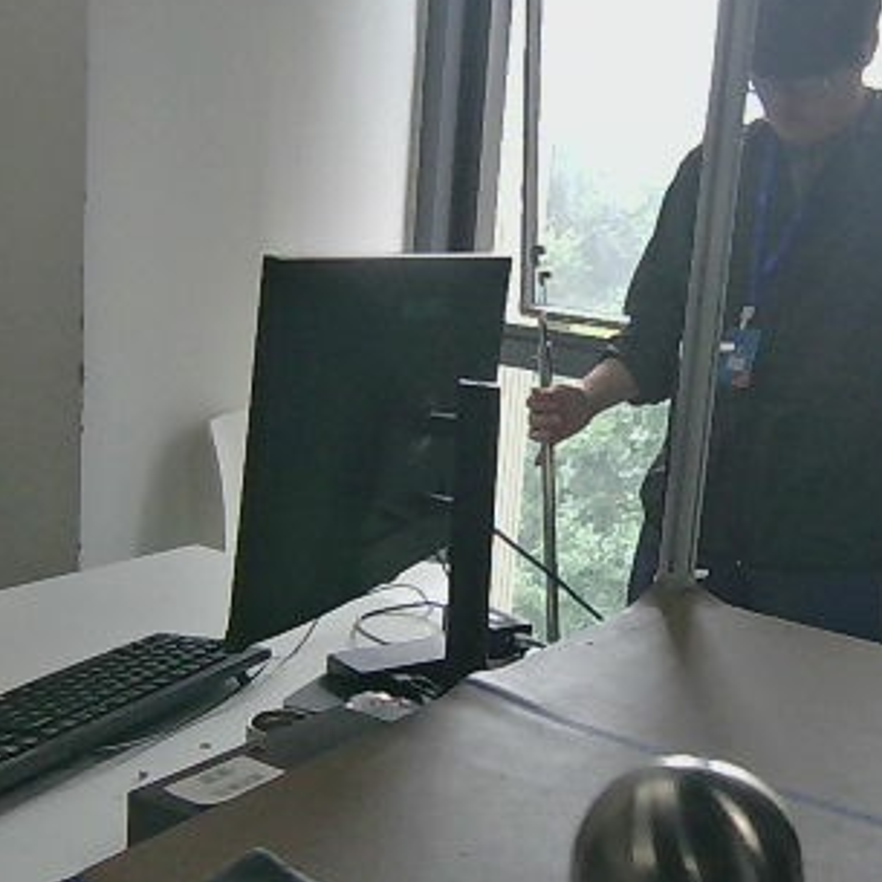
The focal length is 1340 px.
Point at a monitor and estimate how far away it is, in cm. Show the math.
Pixel: (371, 420)
Edge pixels: (360, 594), (380, 256)
Size in the image = √((380 − 360)² + (594 − 256)²) = 339 px
True size ≈ 31.1 cm
Depth = focal length × true size / size in the image = 1340 × 31.1 / 339 = 122.9 cm
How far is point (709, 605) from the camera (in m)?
1.44
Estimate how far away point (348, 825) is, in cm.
87.6
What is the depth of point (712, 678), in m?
1.23
